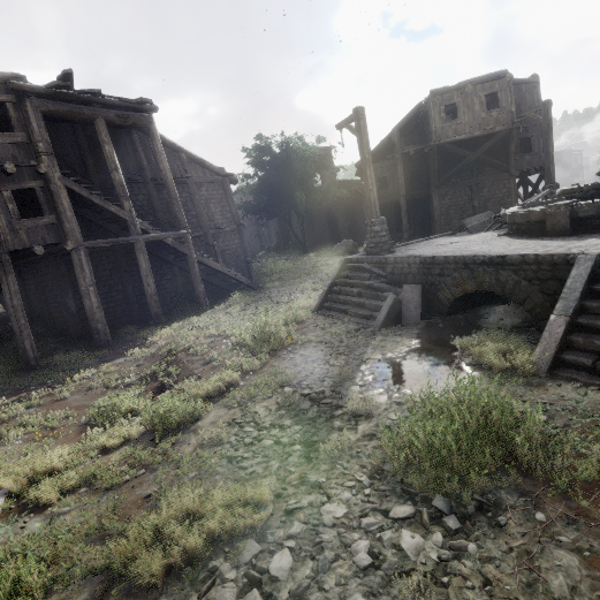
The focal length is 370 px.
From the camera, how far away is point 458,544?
306cm

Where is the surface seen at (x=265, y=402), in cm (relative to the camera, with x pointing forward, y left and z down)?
(669, 61, 187)

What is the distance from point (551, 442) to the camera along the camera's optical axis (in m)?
4.02

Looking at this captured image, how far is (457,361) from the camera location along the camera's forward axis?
259 inches

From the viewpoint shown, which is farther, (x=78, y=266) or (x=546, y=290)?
(x=78, y=266)

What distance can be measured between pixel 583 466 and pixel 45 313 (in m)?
20.2

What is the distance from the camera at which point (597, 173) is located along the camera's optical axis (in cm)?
1017

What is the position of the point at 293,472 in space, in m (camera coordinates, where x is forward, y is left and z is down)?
(4.54, 0.07, 2.15)

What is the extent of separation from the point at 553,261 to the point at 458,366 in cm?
263

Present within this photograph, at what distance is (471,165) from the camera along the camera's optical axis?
2454cm

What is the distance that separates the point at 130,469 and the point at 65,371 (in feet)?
28.4

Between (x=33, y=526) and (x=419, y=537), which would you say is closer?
(x=419, y=537)

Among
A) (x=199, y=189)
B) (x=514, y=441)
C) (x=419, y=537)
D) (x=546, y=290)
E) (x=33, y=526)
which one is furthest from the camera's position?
(x=199, y=189)

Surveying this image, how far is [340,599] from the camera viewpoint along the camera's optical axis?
2887 millimetres

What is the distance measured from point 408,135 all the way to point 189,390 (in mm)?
28771

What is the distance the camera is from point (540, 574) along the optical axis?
2.71m

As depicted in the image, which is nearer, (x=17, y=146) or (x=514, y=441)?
(x=514, y=441)

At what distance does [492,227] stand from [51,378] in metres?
16.1

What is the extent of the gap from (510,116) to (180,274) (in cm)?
2129

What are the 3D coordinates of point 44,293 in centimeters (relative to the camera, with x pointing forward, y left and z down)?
(1737, 1150, -29)

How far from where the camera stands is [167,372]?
10779mm

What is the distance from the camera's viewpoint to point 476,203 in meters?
24.8

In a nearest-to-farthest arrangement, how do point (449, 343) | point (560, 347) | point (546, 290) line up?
point (560, 347) < point (546, 290) < point (449, 343)
